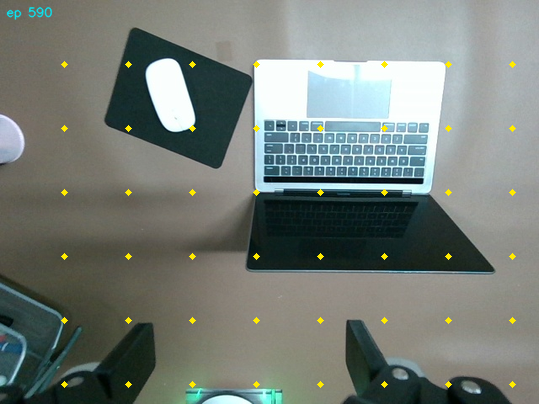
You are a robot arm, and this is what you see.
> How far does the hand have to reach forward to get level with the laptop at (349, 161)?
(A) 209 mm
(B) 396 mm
(B) 396 mm
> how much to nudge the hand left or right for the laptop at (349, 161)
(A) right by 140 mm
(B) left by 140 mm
(A) right by 140 mm
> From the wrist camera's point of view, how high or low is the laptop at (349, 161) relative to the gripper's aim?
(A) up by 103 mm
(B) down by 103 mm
(A) up by 103 mm
